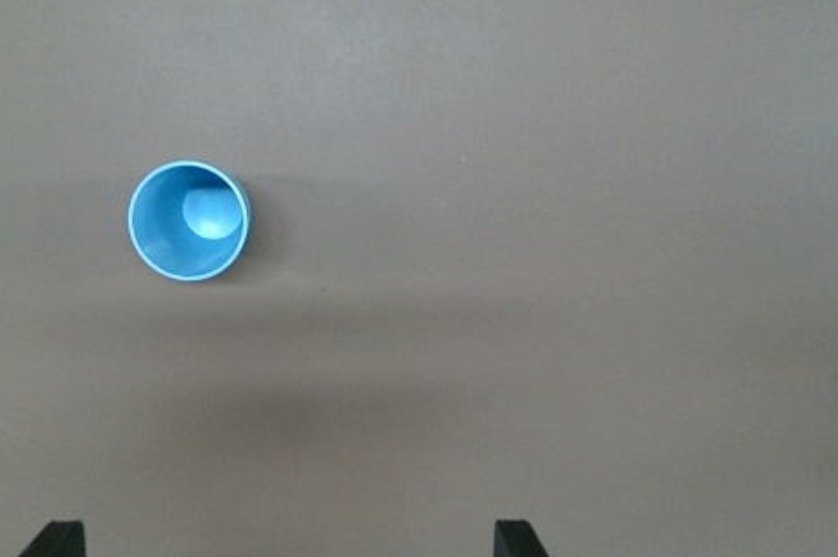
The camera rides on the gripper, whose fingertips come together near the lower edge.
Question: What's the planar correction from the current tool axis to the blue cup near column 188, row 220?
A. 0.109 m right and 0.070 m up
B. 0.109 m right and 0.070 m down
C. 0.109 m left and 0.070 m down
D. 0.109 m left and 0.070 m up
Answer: D.

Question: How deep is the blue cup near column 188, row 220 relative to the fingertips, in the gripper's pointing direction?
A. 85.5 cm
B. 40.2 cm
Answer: B.

